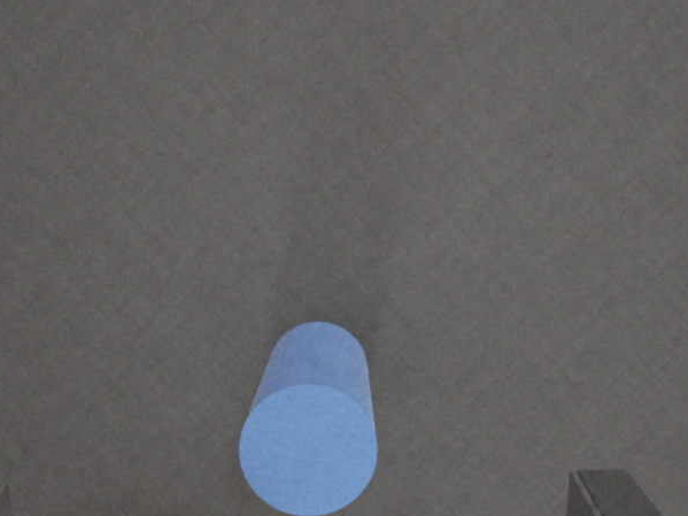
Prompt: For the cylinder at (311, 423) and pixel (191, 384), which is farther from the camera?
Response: That would be pixel (191, 384).

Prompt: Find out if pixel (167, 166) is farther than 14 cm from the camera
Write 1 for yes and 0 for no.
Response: 1

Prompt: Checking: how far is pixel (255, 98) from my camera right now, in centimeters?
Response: 23.1 cm, roughly.

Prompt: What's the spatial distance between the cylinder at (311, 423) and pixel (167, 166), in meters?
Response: It's about 0.107 m.

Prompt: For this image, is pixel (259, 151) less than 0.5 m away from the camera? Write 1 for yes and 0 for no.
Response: 1

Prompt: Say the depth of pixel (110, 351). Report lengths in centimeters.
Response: I'd say 24.2 cm.

